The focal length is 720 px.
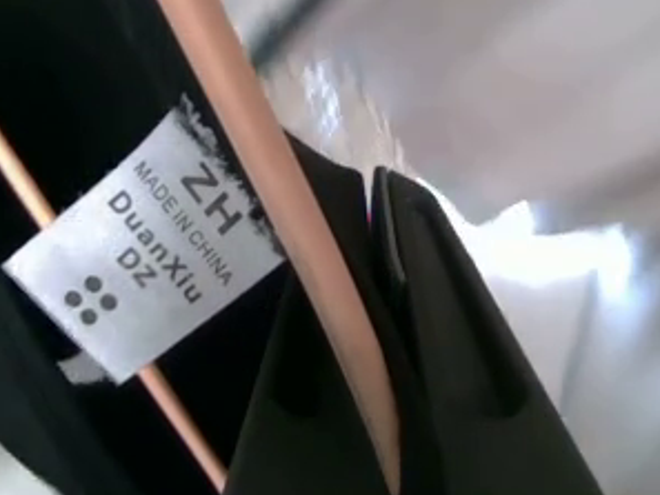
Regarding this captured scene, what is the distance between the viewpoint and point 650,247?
1482 millimetres

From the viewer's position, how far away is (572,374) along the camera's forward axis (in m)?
1.48

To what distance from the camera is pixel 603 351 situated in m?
1.44

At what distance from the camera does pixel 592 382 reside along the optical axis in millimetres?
1428

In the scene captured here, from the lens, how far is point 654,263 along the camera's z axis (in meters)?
1.45

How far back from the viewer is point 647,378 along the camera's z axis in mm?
1326

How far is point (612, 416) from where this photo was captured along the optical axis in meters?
1.35

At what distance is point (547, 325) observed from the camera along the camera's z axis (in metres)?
1.50
